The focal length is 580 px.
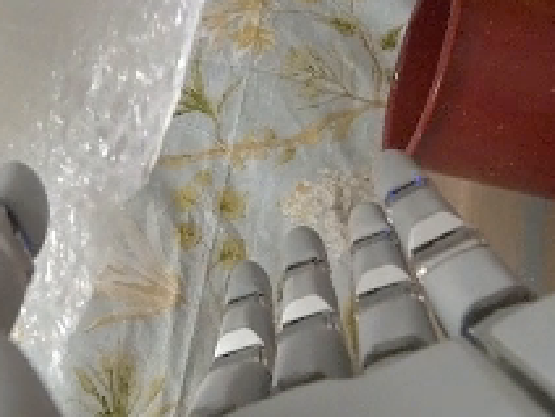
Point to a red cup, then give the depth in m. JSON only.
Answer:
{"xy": [527, 79], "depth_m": 0.229}

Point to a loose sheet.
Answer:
[90,255]

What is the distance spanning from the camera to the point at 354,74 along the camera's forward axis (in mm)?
643

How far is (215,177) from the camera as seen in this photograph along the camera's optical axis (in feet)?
1.868

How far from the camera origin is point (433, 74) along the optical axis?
0.292m

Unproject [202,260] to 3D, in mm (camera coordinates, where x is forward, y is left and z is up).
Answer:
(525, 70, -45)

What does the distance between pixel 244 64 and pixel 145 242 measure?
8.75 inches

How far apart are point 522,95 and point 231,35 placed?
46.3 centimetres

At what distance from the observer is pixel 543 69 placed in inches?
9.04

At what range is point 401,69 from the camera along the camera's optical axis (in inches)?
11.72

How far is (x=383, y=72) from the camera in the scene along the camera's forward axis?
0.649 meters

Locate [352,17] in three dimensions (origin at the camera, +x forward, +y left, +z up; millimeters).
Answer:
(677, -79, 195)

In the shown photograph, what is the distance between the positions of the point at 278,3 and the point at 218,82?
12.3cm

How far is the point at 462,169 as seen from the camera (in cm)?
25.2

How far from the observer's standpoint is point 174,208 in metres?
0.544
